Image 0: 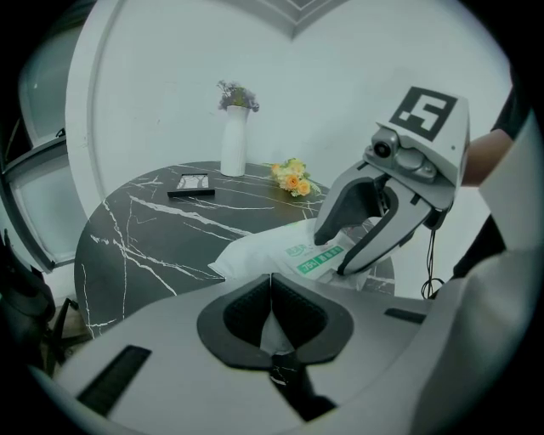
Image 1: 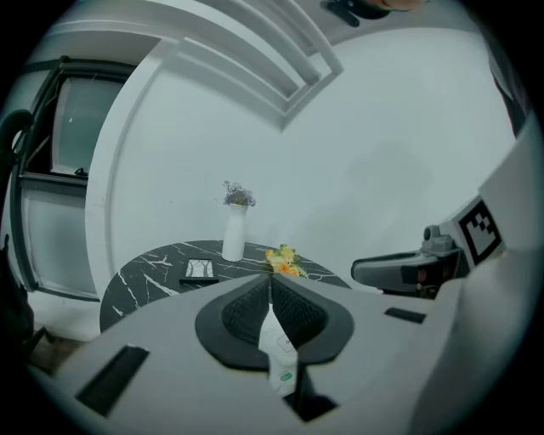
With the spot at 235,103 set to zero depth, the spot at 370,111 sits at -20 cm.
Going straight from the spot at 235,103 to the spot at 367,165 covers 84 cm.
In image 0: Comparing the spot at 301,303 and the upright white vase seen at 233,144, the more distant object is the upright white vase seen at 233,144.
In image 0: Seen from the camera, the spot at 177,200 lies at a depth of 25 cm.
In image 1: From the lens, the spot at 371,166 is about 48 cm away.
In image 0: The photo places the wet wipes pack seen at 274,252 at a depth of 13 cm.
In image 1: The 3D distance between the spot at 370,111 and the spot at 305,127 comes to 42 cm.
